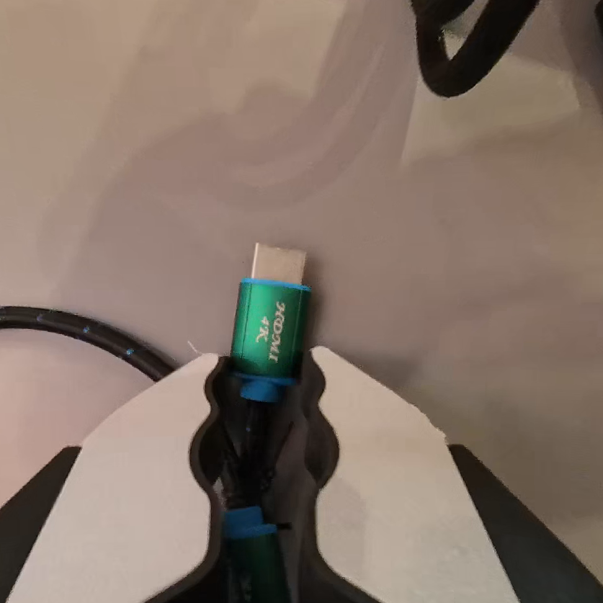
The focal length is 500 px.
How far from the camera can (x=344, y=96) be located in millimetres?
159

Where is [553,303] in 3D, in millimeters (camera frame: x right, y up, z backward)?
(71, -3, -152)

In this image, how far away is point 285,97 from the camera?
0.519 feet

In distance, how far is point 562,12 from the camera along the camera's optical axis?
0.546ft

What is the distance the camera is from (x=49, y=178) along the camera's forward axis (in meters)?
0.150

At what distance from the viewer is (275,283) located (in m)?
0.136

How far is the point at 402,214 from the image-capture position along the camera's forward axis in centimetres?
15.4

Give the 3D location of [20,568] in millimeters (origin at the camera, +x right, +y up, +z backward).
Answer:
(-40, -38, -61)

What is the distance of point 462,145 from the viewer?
15.8 centimetres

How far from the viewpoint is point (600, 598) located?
63 millimetres

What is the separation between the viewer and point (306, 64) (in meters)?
0.160

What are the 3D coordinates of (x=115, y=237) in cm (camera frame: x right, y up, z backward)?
(-5.5, 1.6, -14.8)
